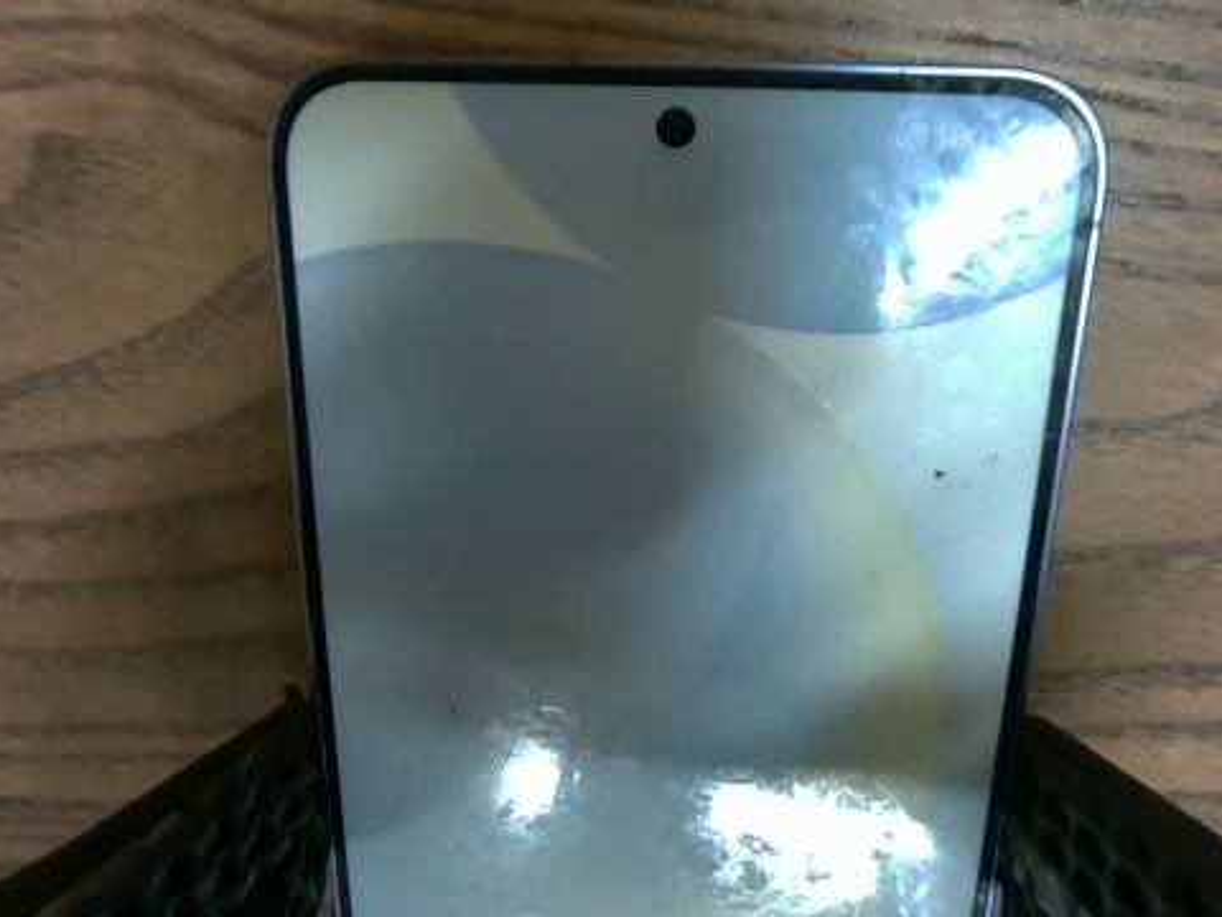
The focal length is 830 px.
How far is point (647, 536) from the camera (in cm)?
8.2
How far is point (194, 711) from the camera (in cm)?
10.3
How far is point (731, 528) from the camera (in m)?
0.08
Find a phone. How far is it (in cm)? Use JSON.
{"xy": [686, 294], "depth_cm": 7.6}
